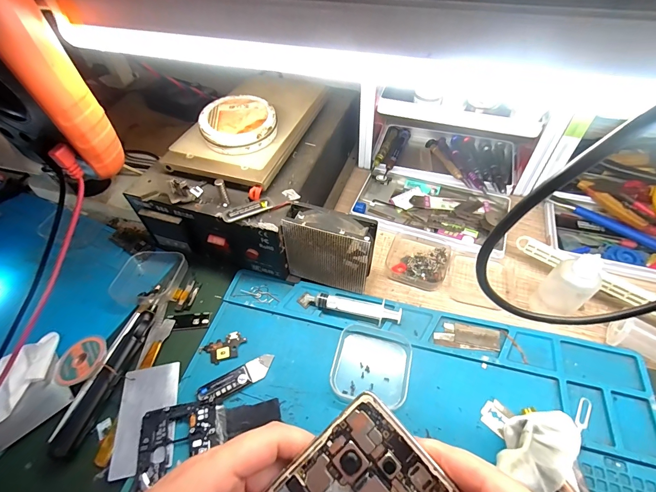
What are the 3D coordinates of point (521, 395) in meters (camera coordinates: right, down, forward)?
(0.159, 0.122, 0.271)

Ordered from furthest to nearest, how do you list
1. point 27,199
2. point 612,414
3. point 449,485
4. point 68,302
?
point 27,199 > point 68,302 > point 612,414 > point 449,485

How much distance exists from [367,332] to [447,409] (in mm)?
89

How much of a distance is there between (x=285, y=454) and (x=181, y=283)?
0.710 feet

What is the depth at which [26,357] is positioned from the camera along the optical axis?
0.952ft

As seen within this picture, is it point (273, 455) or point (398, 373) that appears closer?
point (273, 455)

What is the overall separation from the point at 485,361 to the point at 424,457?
0.444ft

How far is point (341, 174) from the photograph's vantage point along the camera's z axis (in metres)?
0.448

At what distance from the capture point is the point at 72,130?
219mm

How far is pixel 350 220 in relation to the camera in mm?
288

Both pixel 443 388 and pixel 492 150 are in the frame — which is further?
pixel 492 150

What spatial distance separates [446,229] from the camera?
386 mm

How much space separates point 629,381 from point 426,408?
6.65 inches

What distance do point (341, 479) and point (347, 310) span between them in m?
0.146

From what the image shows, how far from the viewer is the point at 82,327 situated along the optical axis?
32.1cm

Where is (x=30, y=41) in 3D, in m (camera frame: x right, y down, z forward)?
(-0.164, -0.113, 0.182)

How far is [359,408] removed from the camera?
192mm

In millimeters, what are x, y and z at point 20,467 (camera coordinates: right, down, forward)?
(-235, 170, 252)

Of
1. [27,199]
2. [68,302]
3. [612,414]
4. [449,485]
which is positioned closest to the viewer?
[449,485]

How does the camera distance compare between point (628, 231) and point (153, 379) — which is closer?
point (153, 379)

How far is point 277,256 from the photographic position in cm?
32.3

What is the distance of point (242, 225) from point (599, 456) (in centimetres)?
32.7

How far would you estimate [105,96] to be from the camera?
530mm
